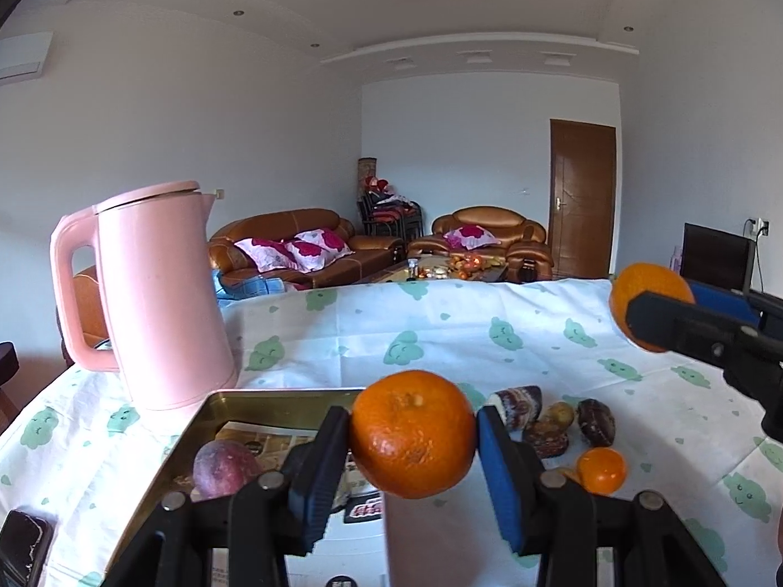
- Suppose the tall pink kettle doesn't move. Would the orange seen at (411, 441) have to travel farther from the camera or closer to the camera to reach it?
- Farther
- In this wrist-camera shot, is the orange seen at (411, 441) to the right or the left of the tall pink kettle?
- Right
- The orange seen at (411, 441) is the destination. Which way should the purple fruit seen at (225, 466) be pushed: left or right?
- Right
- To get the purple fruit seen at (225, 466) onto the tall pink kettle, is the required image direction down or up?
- Up
